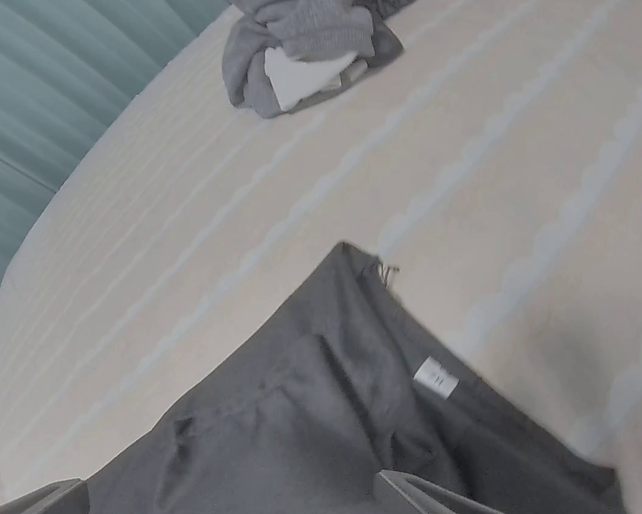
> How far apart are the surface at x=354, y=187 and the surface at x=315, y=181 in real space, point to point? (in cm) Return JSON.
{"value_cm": 3.8}
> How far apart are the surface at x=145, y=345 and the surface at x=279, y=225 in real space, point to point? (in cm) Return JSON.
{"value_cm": 16.9}
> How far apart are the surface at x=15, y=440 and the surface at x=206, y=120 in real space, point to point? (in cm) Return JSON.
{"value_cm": 61.2}
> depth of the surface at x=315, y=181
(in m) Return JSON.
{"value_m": 0.269}
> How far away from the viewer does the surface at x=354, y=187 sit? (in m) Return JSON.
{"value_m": 0.248}
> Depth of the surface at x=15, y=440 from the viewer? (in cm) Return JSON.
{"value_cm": 28.8}
